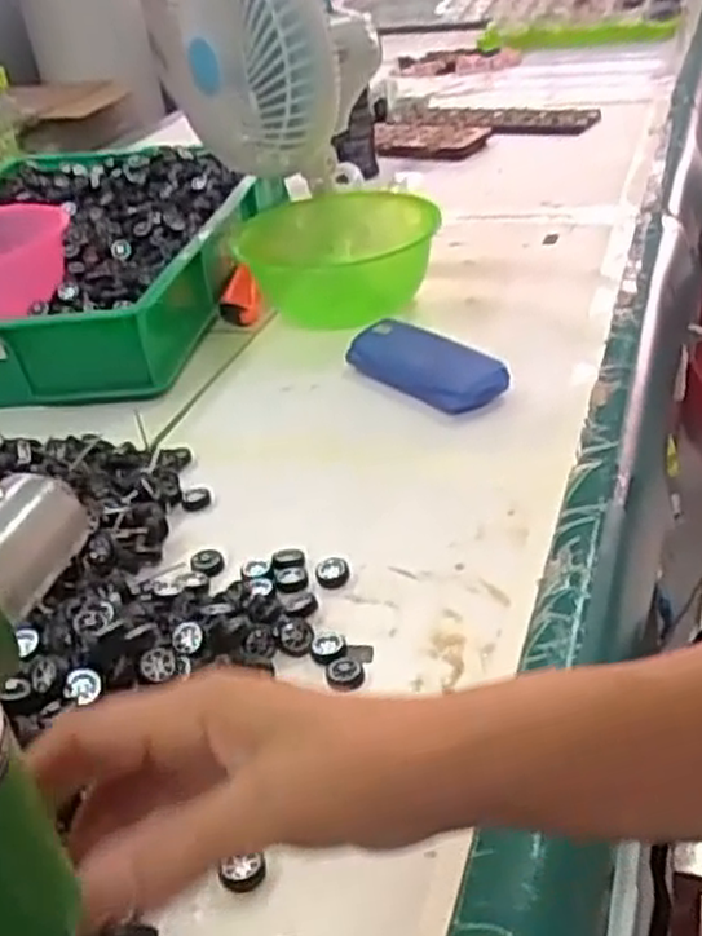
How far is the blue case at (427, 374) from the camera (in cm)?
79.7
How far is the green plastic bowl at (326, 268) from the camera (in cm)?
95.2
